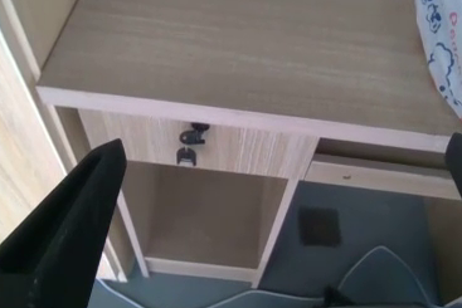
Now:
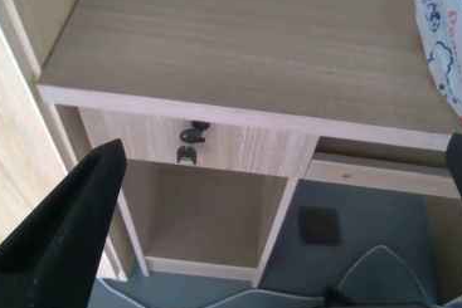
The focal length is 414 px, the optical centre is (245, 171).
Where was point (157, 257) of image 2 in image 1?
[157, 257]
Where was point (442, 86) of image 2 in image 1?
[443, 87]
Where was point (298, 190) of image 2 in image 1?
[298, 191]
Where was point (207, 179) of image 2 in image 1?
[206, 180]
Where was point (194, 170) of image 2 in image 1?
[194, 171]
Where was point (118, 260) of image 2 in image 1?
[118, 261]
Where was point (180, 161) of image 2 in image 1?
[180, 162]
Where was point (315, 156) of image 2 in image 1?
[315, 157]
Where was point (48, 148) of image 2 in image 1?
[48, 150]
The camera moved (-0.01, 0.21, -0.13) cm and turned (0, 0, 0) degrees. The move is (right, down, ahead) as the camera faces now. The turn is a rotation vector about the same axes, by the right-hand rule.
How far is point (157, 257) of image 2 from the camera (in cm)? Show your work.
Match in image 1: (157, 257)
Lens distortion: small
With the camera's turn undone = (157, 257) rotated by (0, 0, 0) degrees = (157, 257)
Parallax in x = 157 - 157 = 0 px, too small to triangulate
Depth by eye ~ 95.4 cm
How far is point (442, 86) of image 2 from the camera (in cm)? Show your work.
Match in image 1: (443, 87)
Lens distortion: small
With the camera's turn undone = (443, 87) rotated by (0, 0, 0) degrees = (443, 87)
Parallax in x = 443 - 442 = 1 px, too small to triangulate
Depth by eye ~ 48.5 cm
